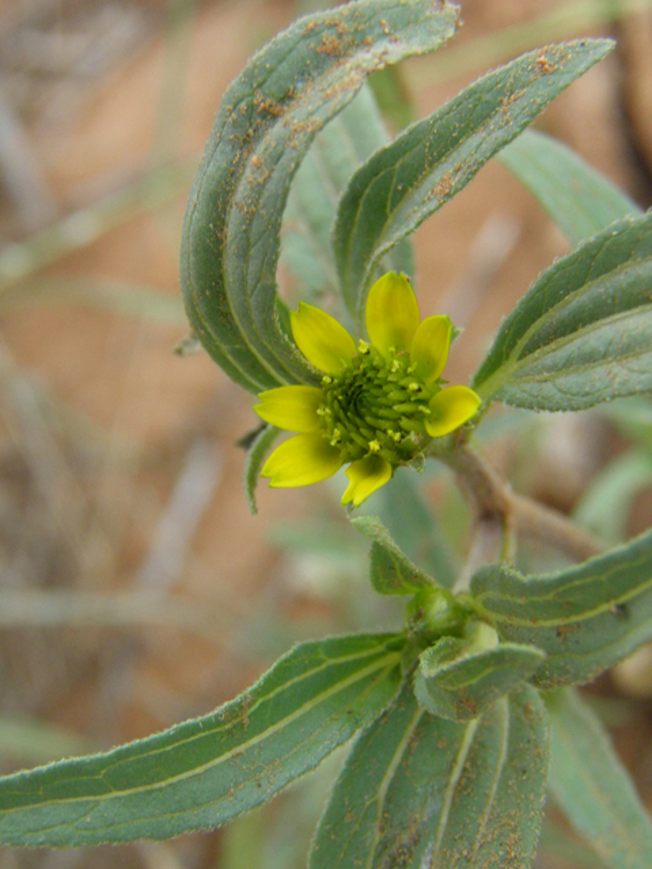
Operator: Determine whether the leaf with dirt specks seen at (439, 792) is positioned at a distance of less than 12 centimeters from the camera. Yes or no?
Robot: yes
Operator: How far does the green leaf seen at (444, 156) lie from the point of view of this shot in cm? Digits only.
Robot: 7.8
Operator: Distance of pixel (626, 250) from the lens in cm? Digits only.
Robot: 7.5
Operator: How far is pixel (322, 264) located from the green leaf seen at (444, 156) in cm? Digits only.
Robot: 2.7
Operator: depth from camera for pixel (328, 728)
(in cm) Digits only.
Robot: 7.8
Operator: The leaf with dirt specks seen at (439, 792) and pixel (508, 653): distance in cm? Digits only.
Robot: 1.7
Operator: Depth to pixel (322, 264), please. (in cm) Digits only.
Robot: 10.3
